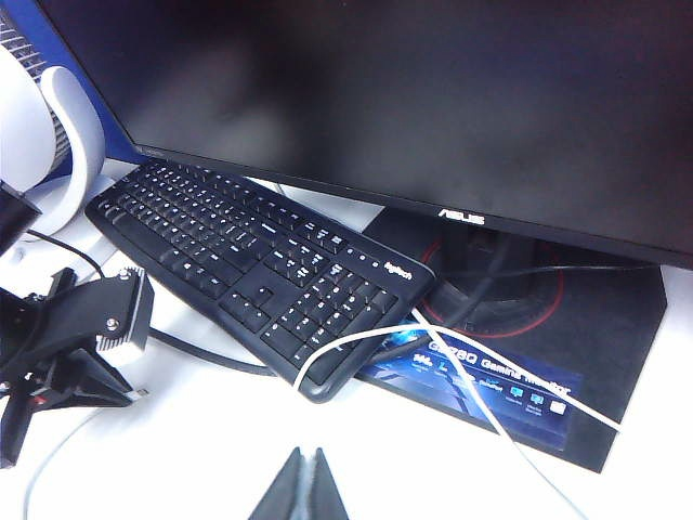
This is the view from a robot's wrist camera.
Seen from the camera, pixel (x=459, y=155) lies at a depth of 10.6 inches.
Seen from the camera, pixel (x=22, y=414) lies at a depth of 12.6 inches.
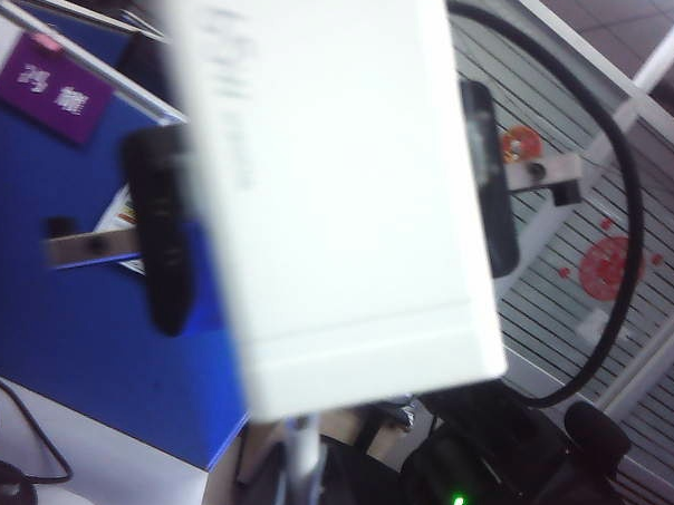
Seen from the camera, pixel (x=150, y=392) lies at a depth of 29.3 inches.
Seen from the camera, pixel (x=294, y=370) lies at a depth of 3.1 inches.
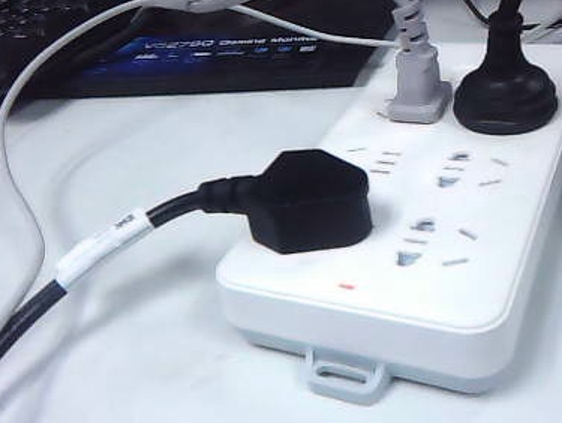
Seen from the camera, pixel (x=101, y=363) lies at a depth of 8.8 inches.
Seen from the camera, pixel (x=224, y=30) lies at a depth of 17.3 inches.
